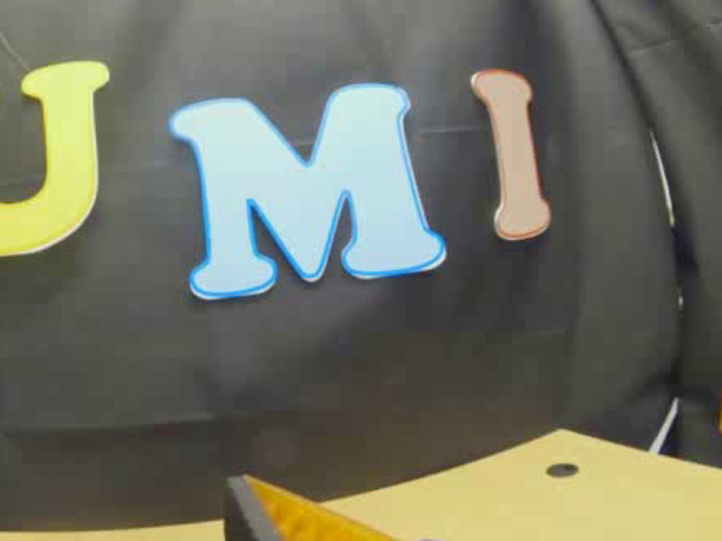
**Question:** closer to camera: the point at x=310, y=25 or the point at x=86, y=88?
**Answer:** point at x=86, y=88

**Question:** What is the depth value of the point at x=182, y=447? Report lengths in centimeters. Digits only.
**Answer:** 66.1

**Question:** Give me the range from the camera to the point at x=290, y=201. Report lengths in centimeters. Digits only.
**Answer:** 72.4

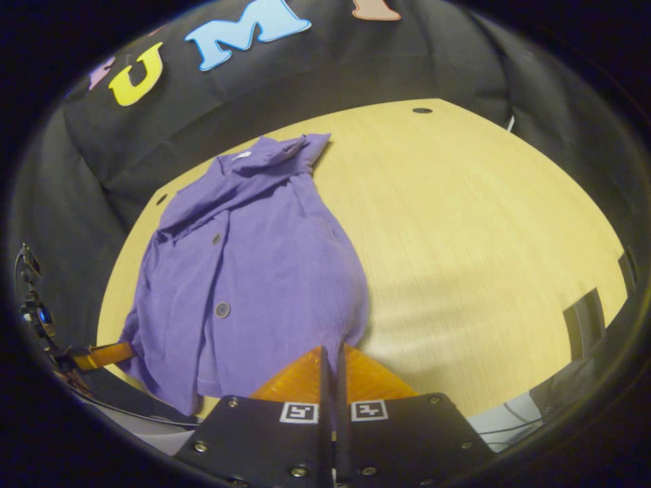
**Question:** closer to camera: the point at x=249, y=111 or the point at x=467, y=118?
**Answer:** point at x=467, y=118

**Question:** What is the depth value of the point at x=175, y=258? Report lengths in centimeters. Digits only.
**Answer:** 30.3

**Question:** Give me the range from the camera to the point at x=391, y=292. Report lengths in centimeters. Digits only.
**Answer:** 18.3

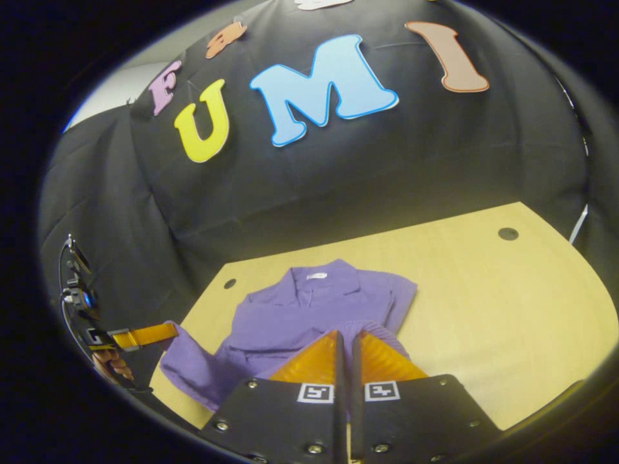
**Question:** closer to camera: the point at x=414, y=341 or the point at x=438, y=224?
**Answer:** point at x=414, y=341

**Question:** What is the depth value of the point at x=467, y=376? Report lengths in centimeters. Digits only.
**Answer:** 14.2

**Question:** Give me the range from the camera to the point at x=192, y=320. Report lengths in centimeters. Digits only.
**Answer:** 53.6

